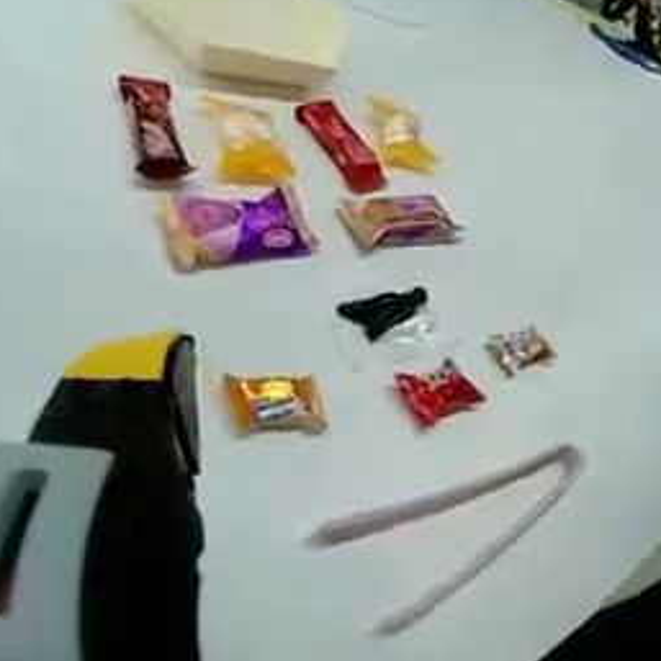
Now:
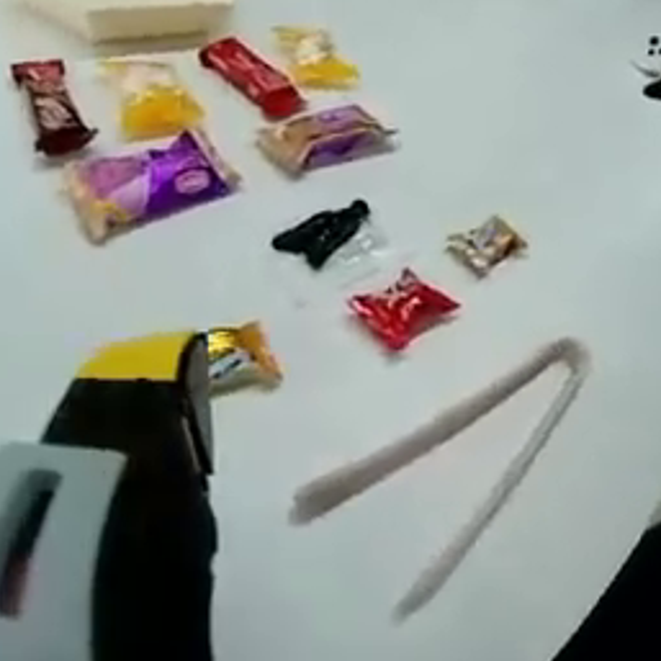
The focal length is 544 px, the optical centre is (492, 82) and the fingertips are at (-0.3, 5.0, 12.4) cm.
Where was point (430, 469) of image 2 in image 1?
[431, 529]
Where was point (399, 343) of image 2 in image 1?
[430, 421]
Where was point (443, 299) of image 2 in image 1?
[473, 391]
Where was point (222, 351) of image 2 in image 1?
[283, 398]
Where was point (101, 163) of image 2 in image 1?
[198, 202]
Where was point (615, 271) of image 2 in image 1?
[626, 391]
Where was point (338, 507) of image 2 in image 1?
[347, 543]
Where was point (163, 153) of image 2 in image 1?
[255, 205]
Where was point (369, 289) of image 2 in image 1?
[414, 369]
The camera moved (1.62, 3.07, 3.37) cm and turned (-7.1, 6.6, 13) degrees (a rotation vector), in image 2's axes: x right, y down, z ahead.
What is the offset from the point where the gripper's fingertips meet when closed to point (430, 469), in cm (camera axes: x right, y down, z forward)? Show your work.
Match in image 1: (431, 529)
Lens distortion: too large to triangulate
Depth ≈ 15.6 cm
Right of the camera ≈ -2.2 cm
Down from the camera ≈ 13.7 cm
Offset = (right, down, depth) - fingertips = (-2.2, 13.7, 15.6) - (-0.3, 5.0, 12.4) = (-1.9, 8.7, 3.2) cm
Between the fingers? no
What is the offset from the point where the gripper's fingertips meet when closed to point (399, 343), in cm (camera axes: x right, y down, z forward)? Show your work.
Match in image 1: (430, 421)
Lens distortion: too large to triangulate
Depth ≈ 19.8 cm
Right of the camera ≈ -3.7 cm
Down from the camera ≈ 10.5 cm
Offset = (right, down, depth) - fingertips = (-3.7, 10.5, 19.8) - (-0.3, 5.0, 12.4) = (-3.4, 5.5, 7.4) cm
Between the fingers? no
